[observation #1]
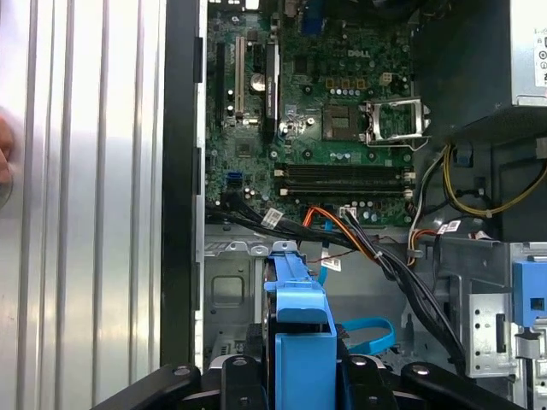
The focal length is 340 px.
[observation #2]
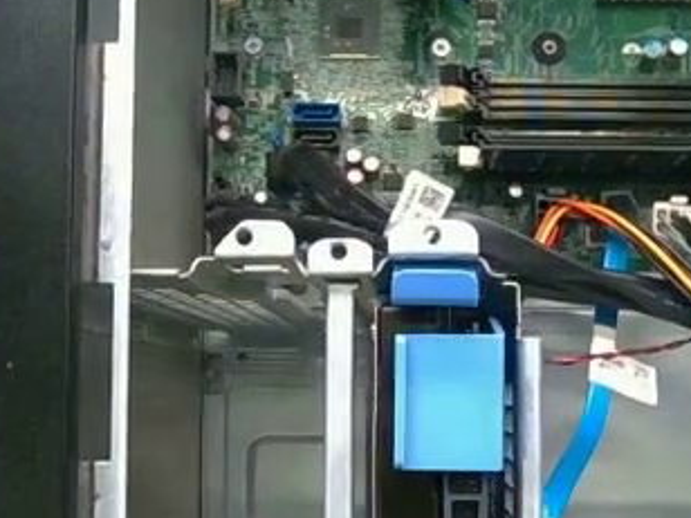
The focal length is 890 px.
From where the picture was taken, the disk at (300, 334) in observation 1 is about 0.118 m away.
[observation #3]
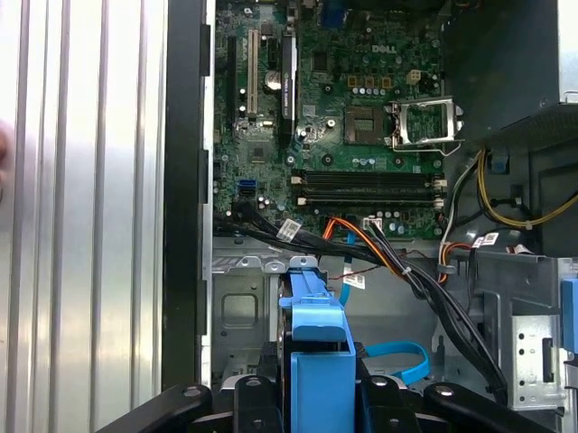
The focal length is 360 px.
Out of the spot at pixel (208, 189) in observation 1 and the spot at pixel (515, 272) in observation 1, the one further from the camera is the spot at pixel (208, 189) in observation 1.
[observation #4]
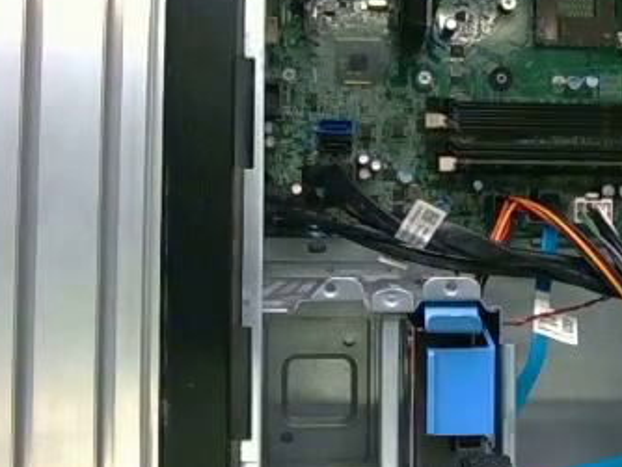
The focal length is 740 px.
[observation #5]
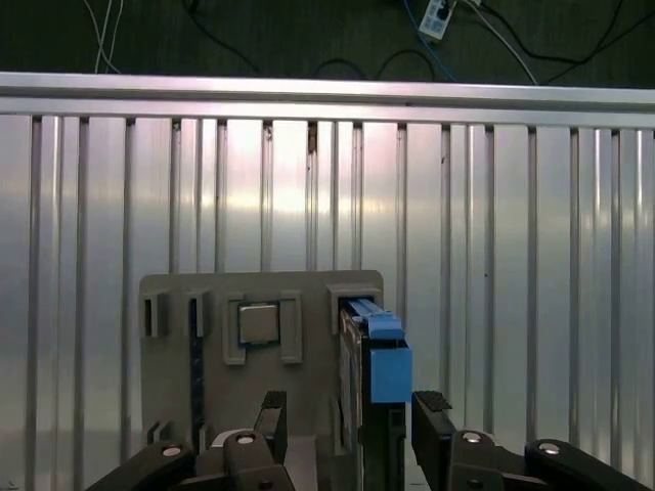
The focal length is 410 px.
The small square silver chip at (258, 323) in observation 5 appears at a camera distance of 0.337 m.
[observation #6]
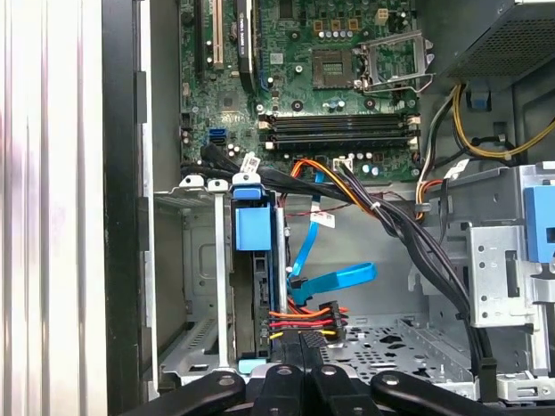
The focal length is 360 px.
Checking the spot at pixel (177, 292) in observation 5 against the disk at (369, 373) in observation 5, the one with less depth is the disk at (369, 373) in observation 5.
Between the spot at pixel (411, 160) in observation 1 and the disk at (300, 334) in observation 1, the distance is 0.333 m.
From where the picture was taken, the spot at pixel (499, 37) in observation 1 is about 0.271 m away.
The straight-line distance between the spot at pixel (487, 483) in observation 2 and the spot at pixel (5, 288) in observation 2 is 0.095 m.
